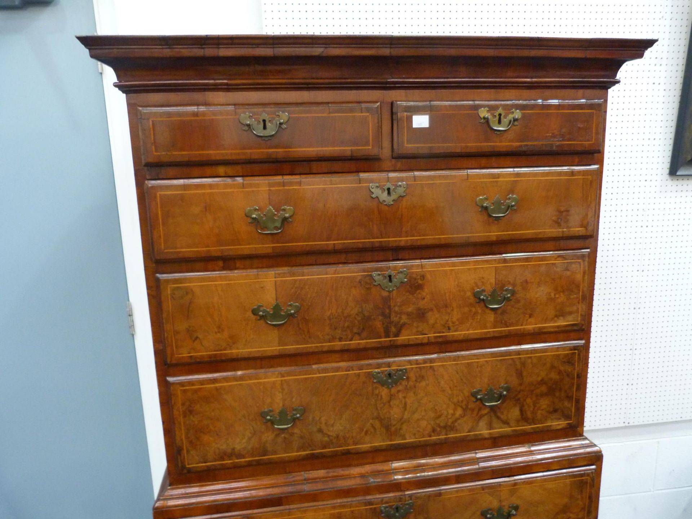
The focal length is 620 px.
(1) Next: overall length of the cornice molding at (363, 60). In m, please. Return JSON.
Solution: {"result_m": 1.09}
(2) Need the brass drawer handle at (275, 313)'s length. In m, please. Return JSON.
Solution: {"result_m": 0.10}
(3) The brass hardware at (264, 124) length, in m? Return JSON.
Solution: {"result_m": 0.09}
